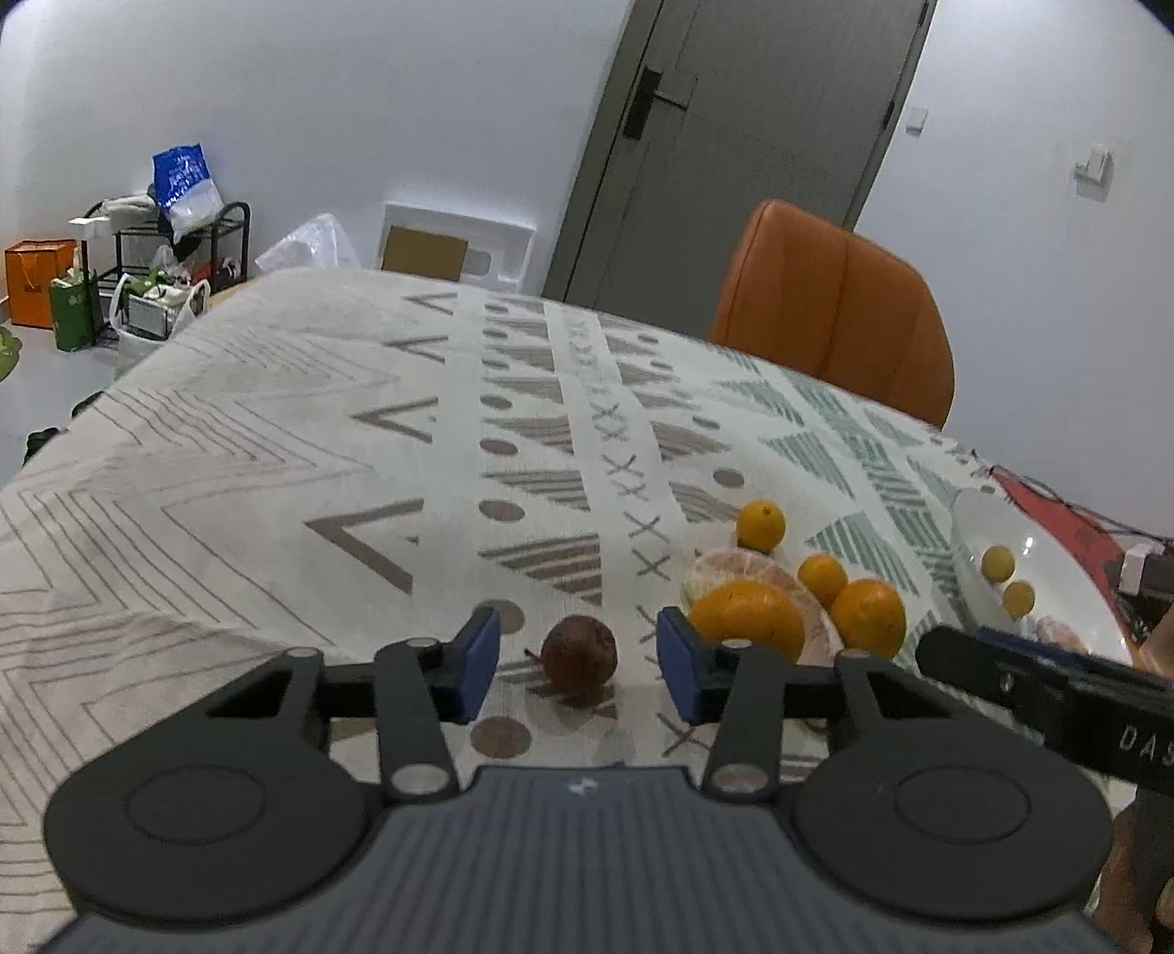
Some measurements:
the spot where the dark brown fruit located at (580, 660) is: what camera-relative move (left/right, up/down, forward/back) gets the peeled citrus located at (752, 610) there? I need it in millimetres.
Left: 57 mm, down: 13 mm, back: 9 mm.

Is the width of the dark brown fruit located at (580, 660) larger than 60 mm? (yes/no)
No.

